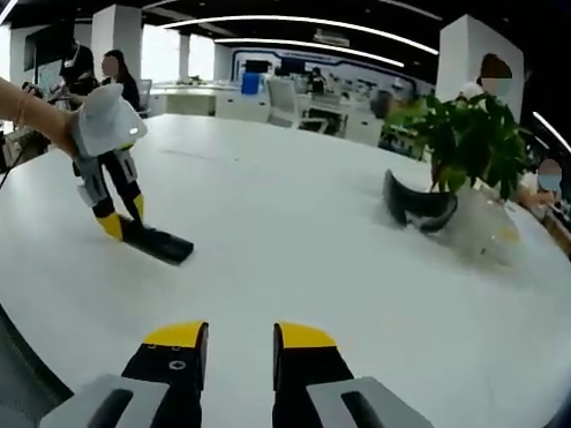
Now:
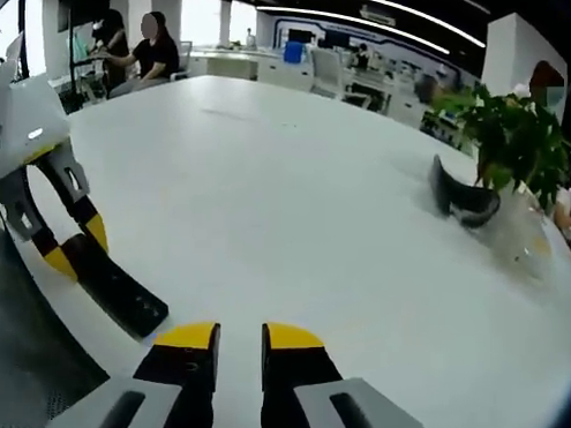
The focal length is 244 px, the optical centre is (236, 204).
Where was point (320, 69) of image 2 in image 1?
[276, 99]
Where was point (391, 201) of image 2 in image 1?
[349, 220]
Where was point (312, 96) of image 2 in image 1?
[268, 127]
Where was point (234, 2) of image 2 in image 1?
[193, 36]
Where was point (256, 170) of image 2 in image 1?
[217, 205]
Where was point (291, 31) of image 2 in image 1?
[248, 62]
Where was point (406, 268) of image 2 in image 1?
[369, 279]
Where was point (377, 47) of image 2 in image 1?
[333, 69]
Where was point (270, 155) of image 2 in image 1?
[229, 190]
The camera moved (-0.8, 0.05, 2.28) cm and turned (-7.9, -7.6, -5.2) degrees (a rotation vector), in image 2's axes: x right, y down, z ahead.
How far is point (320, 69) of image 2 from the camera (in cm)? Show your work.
Same point in image 1: (276, 99)
Lens distortion: too large to triangulate
Estimated depth ≈ 178.0 cm
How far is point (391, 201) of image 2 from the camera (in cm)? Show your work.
Same point in image 1: (349, 220)
Lens distortion: too large to triangulate
Estimated depth ≈ 35.7 cm
